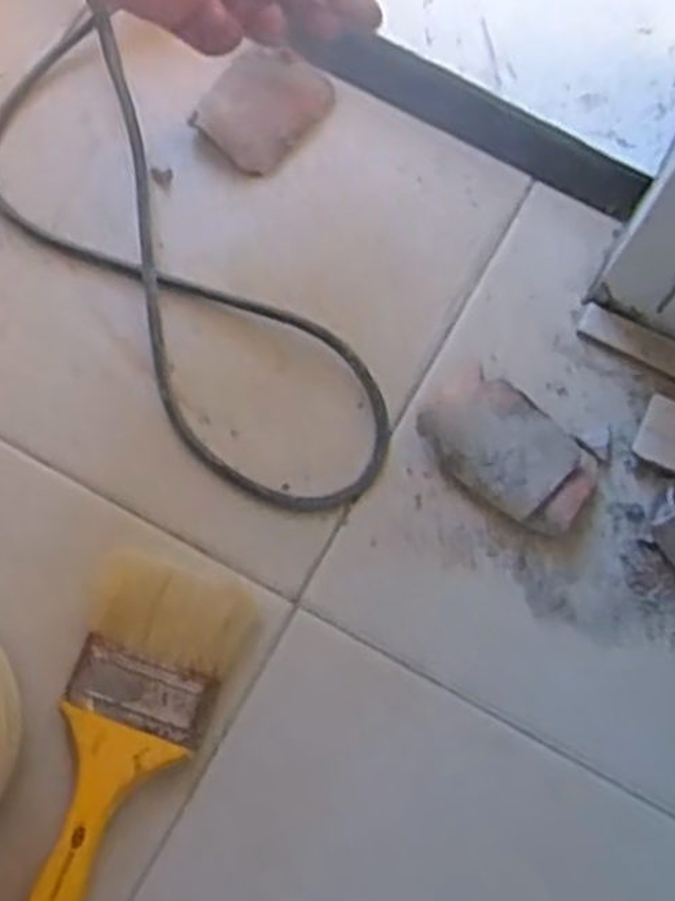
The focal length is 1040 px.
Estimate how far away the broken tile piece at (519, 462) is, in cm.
57.4
